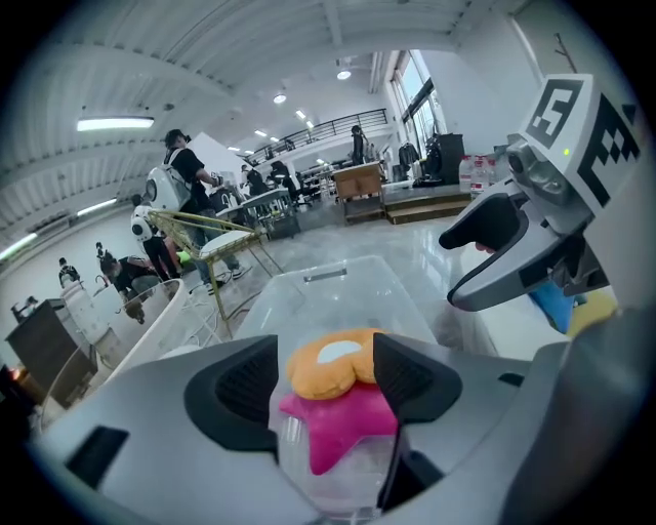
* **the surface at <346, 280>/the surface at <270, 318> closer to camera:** surface at <270, 318>
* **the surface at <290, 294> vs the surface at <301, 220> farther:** surface at <301, 220>
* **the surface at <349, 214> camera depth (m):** 2.32
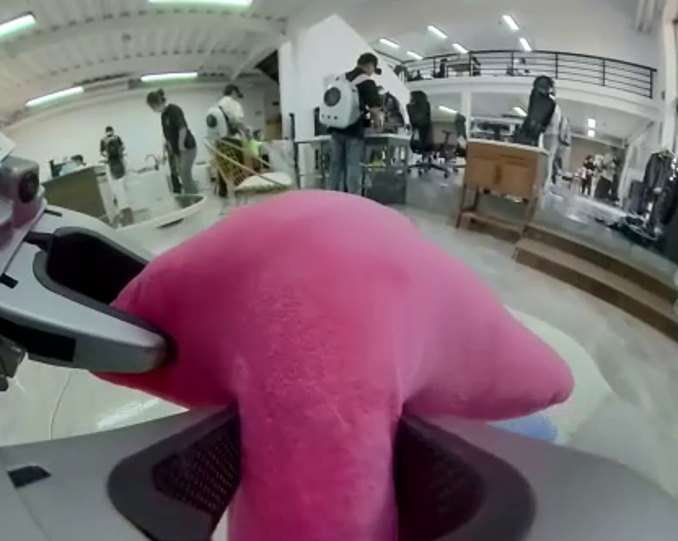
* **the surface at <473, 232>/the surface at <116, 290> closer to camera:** surface at <116, 290>
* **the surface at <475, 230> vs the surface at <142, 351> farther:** surface at <475, 230>
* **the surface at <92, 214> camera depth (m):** 1.37
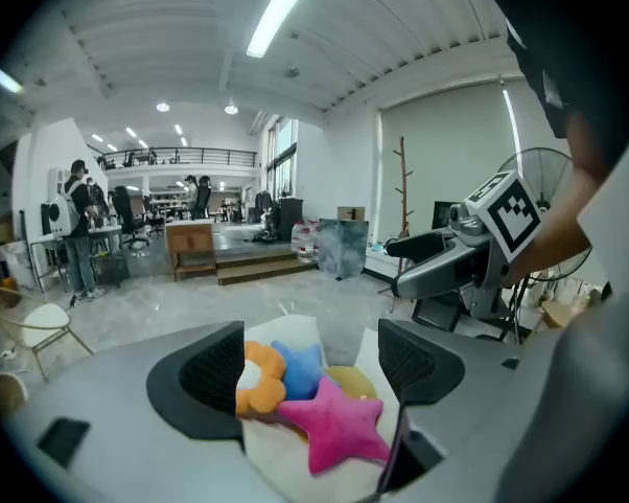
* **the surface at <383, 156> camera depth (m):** 2.00
